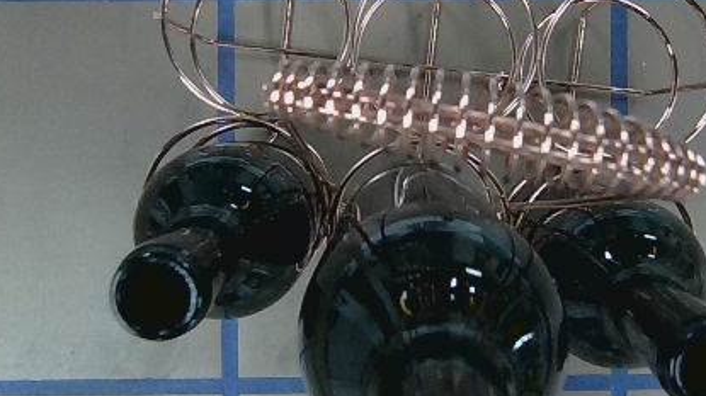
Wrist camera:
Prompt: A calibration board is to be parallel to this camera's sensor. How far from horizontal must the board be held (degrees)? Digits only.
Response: 4

